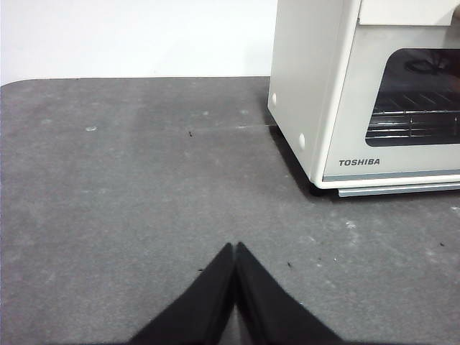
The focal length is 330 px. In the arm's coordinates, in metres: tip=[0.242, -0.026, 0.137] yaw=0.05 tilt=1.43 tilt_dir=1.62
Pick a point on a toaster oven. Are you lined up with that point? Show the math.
Toaster oven: pixel (364, 96)
Where the gripper would land, going straight down: below the picture
Offset right in the picture ≈ 0.107 m
Offset up in the picture ≈ 0.176 m
Picture right, in the arm's axes = (cos(yaw), sin(yaw)) = (cos(0.05), sin(0.05)) = (0.999, 0.050)
Picture up, in the arm's axes = (-sin(yaw), cos(yaw)) = (-0.050, 0.999)
Move = offset right × picture right + offset up × picture up = 0.107 × (0.999, 0.050) + 0.176 × (-0.050, 0.999) = (0.098, 0.181) m
Target = tip + move = (0.242, -0.026) + (0.098, 0.181) = (0.340, 0.155) m
Distance to move = √(0.098² + 0.181²) = 0.206 m
Lined up (within 0.02 m)? 0.206 ≥ 0.02, so no
